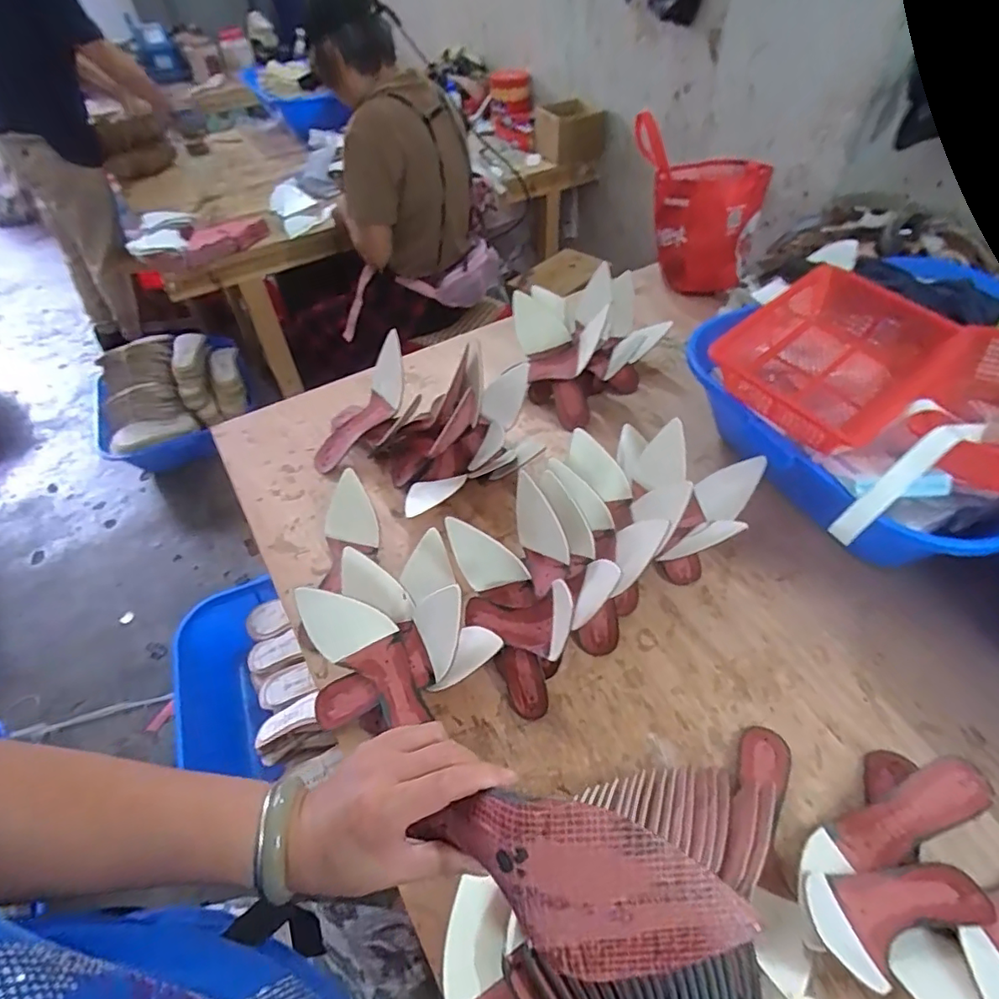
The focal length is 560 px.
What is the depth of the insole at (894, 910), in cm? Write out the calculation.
Edge pixels: (807, 911), (995, 911)
Physical size ≈ 17.1 cm
Size in the image = 995 − 807 = 188 px
Distance = focal length × physical size / size in the image = 560 × 17.1 / 188 = 50.9 cm
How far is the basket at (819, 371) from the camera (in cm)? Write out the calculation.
Edge pixels: (757, 309), (897, 416)
Physical size ≈ 25.5 cm
Size in the image = √((897 − 757)² + (416 − 309)²) = 176 px
Distance = focal length × physical size / size in the image = 560 × 25.5 / 176 = 81.1 cm
